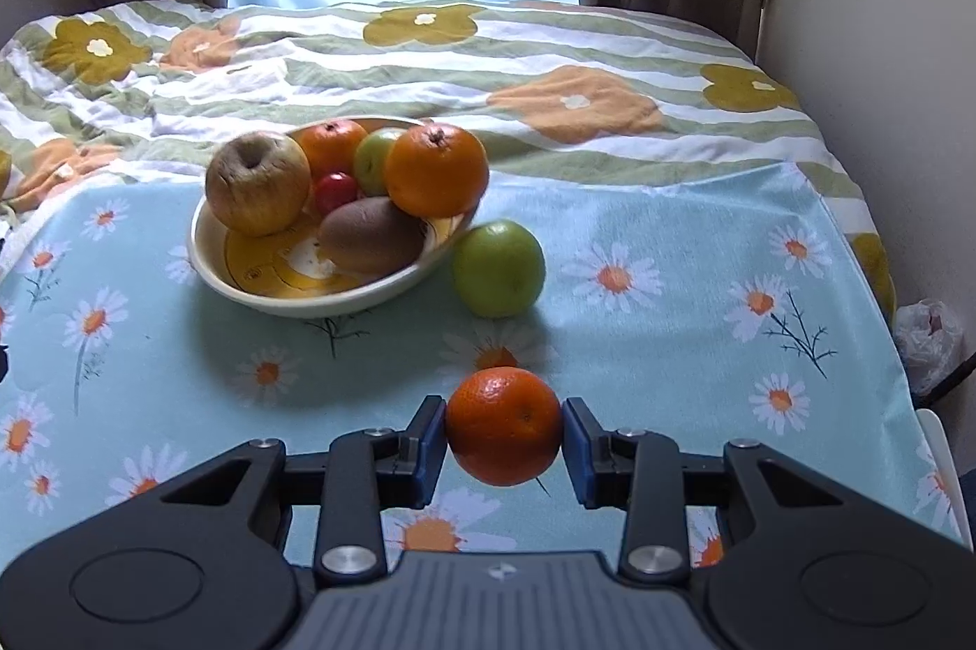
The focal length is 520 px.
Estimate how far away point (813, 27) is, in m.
0.957
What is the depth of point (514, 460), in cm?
12.8
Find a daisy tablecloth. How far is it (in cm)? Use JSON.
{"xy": [668, 345], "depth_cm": 28.8}
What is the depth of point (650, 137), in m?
0.770
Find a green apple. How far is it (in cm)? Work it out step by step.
Position in the image: (498, 269)
Endpoints: (492, 222), (505, 317)
Apparent span = sqrt((505 - 492)^2 + (317 - 222)^2) = 96 px
True span: about 5.2 cm
Distance = focal length * true span / apparent span = 520 * 5.2 / 96 = 28.2 cm
